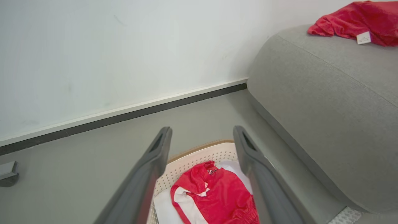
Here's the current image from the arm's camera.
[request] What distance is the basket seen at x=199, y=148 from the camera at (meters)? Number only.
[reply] 0.393
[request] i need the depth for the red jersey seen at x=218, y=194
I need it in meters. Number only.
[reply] 0.385
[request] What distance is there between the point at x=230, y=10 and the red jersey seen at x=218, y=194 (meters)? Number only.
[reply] 0.576
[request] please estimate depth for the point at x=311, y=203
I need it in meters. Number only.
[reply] 0.447
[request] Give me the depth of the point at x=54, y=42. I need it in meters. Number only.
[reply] 0.383
